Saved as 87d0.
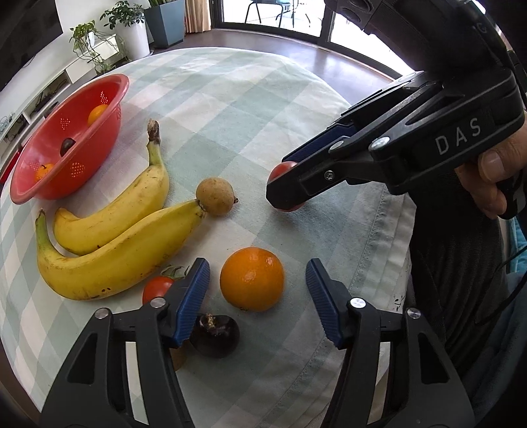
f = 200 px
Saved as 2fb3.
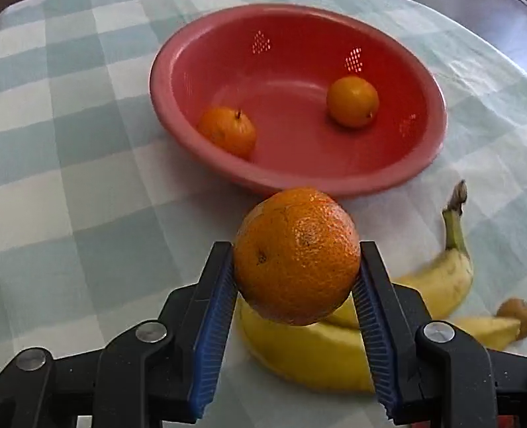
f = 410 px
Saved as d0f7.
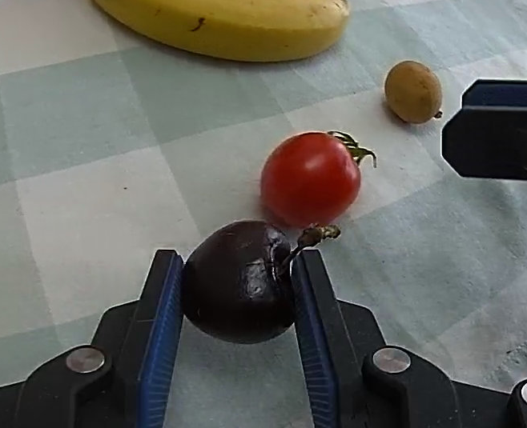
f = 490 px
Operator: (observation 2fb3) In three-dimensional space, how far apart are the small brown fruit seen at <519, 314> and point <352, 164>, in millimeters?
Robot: 158mm
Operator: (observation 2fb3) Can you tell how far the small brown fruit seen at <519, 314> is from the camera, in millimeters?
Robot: 214mm
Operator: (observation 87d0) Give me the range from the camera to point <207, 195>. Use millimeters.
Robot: 132mm
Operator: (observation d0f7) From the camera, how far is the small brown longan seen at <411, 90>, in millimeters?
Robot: 200mm
